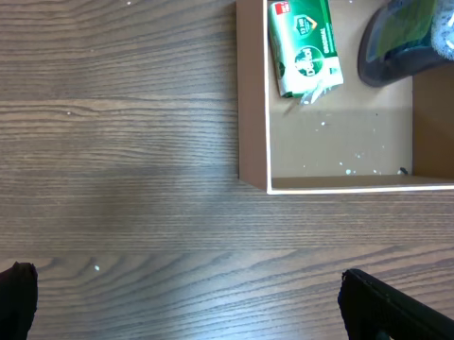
gripper cam: up or down to line up with the bottle at (x=424, y=33)? Up.
In which direction and by how much should the end effector translate sideways to align with the bottle at (x=424, y=33)? 17.5 cm right.
Project the fingertip-to-bottle at (x=424, y=33) vector onto the approach axis: how long is it? 18.0 cm.
